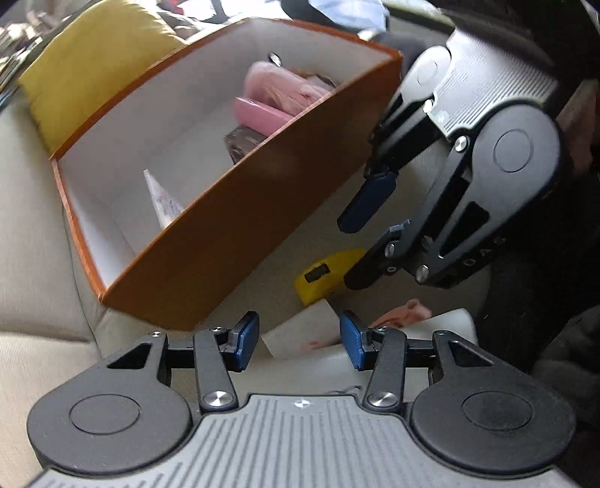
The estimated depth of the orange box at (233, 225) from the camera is 19.1cm.
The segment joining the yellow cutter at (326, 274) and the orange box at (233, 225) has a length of 7.8cm.
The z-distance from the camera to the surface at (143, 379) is 6.1cm.
